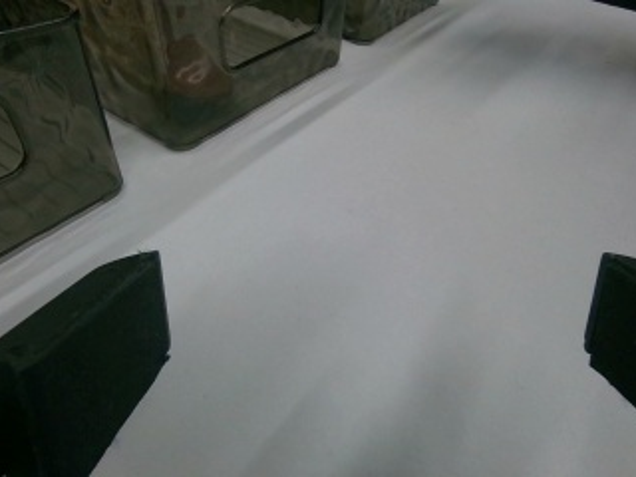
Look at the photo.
dist point 460,360 to point 575,86 (inches) = 10.5
far object point 263,446 vs point 448,366 = point 448,366
point 338,225 depth (from camera) (inches) = 7.8
point 483,100 camera range (inches) = 11.4
